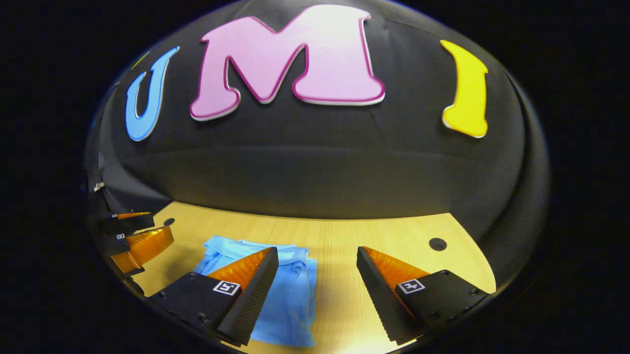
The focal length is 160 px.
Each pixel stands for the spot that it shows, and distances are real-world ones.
| spatial distance point [392, 141] to point [425, 156] | 8.8 cm. |
| camera depth of point [203, 137] | 25.4 cm. |
| point [357, 175] depth estimate | 30.0 cm. |
| point [420, 213] depth value | 36.6 cm. |
| straight-line distance point [420, 213] to point [432, 167] | 16.8 cm. |
| distance from camera to point [261, 134] | 25.4 cm. |
| point [425, 156] depth (from camera) | 26.0 cm. |
